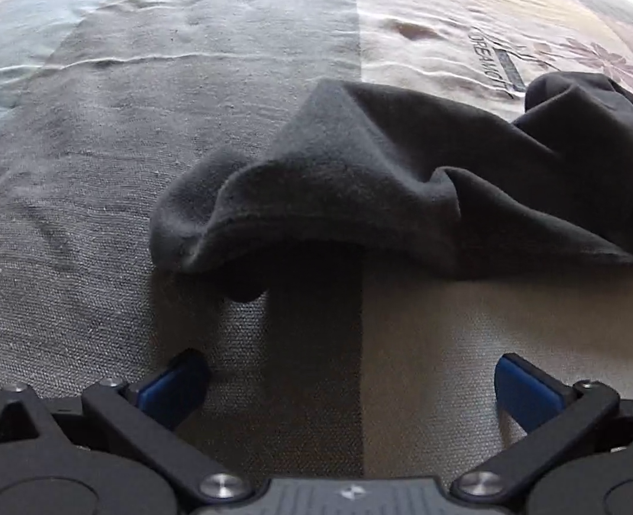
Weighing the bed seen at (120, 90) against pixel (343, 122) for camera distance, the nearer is pixel (343, 122).
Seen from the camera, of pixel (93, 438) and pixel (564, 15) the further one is pixel (564, 15).
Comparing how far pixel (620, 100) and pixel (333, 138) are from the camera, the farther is pixel (620, 100).
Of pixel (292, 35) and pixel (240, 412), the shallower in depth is pixel (240, 412).
